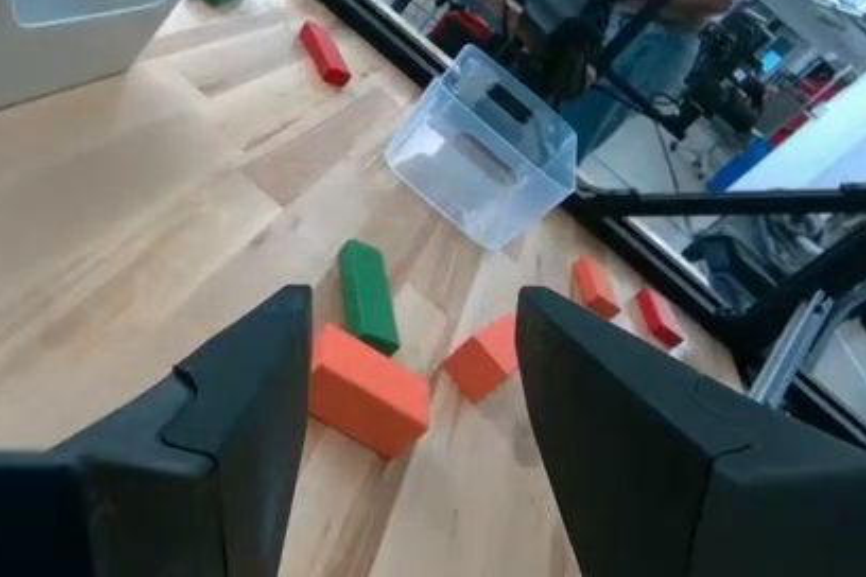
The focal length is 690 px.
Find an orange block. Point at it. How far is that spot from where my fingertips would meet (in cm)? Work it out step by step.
Where the fingertips would meet: at (427, 322), depth ≈ 11.0 cm
Orange block: at (370, 397), depth ≈ 30.6 cm
Forward = object depth - fingertip depth = 30.6 - 11.0 = 19.6 cm
Right of the fingertips ≈ -0.7 cm
Down from the fingertips ≈ 6.8 cm
Distance = √(forward² + right² + down²) = √(19.6² + (-0.7)² + 6.8²) = 20.8 cm
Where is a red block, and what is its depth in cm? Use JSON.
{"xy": [319, 45], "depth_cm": 62.3}
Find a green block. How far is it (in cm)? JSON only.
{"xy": [370, 315], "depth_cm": 37.2}
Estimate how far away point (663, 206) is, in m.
0.736
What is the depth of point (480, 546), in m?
0.319
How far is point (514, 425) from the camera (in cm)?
40.6
